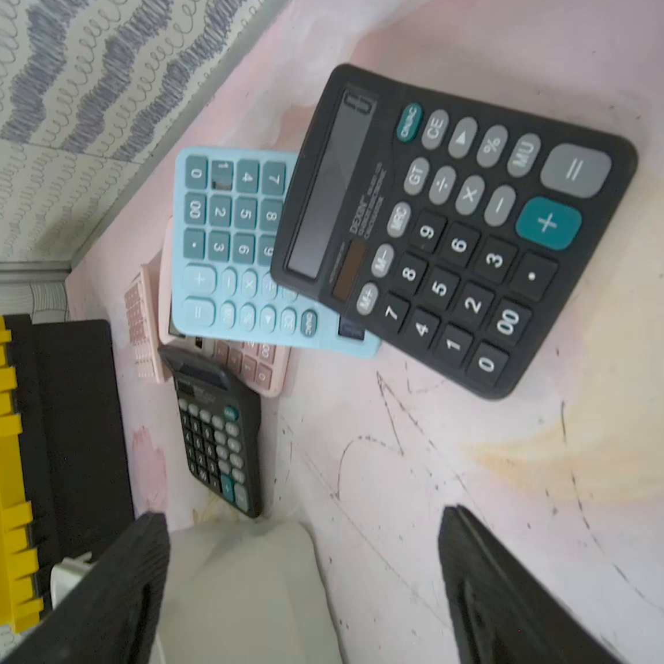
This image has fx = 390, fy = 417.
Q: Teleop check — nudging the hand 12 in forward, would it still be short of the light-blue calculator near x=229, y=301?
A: no
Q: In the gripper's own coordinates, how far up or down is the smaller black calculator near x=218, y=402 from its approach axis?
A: down 5.4 in
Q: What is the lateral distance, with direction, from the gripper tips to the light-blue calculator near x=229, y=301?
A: left 2.0 in
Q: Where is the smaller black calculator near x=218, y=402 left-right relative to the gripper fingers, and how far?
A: left 2.9 in
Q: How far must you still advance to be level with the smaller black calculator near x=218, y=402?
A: approximately 8.4 in
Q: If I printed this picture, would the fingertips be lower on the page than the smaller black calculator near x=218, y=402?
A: yes
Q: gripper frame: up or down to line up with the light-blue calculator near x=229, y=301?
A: down
